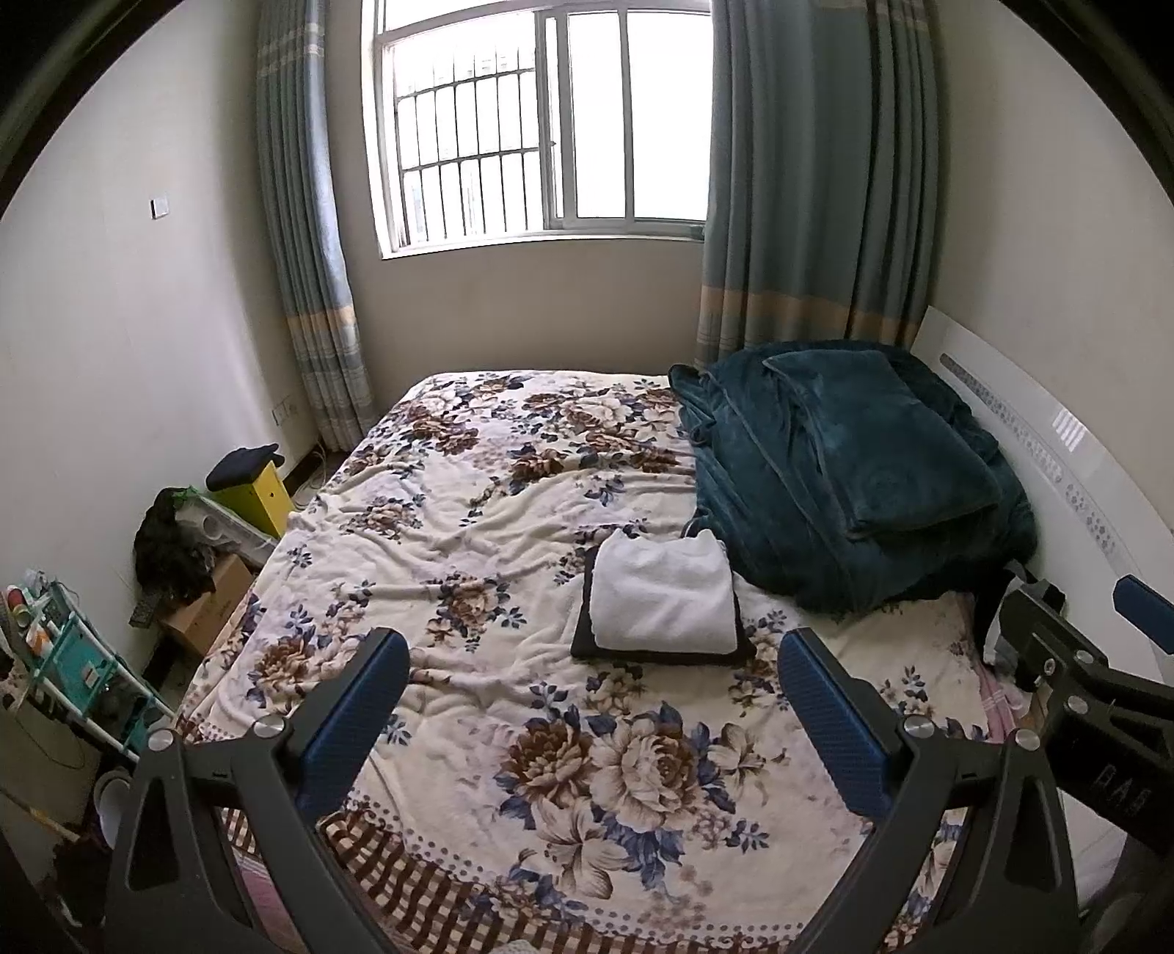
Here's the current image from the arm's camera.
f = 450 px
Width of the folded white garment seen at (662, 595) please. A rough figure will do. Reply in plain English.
The real-world width of the folded white garment seen at (662, 595) is close to 25 cm.
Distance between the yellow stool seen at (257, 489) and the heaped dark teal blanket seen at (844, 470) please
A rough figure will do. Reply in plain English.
The direct distance between the yellow stool and the heaped dark teal blanket works out to 194 cm.
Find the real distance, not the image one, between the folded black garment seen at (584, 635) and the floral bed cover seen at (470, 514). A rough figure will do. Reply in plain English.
The actual distance between the folded black garment seen at (584, 635) and the floral bed cover is close to 44 cm.
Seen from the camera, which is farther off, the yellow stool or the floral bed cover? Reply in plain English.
Of the yellow stool and the floral bed cover, the camera is farther from the yellow stool.
